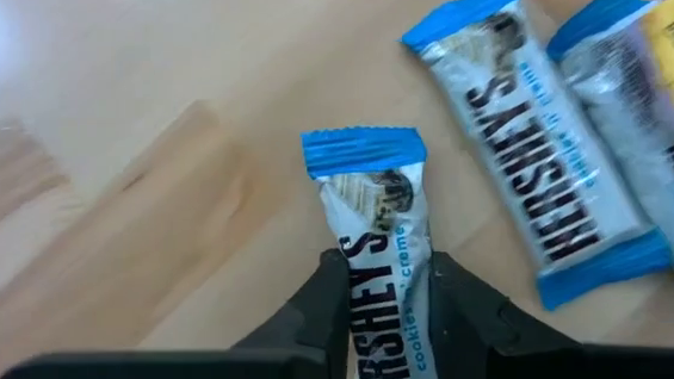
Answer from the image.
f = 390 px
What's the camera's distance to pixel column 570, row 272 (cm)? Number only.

9.9

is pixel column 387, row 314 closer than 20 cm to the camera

Yes.

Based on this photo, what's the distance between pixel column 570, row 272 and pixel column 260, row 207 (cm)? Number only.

8.8

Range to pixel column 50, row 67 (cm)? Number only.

12.6

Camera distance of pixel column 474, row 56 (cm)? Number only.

10.3

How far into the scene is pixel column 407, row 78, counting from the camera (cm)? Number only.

11.4

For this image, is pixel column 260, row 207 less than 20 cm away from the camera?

Yes.

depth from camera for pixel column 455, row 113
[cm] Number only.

11.2

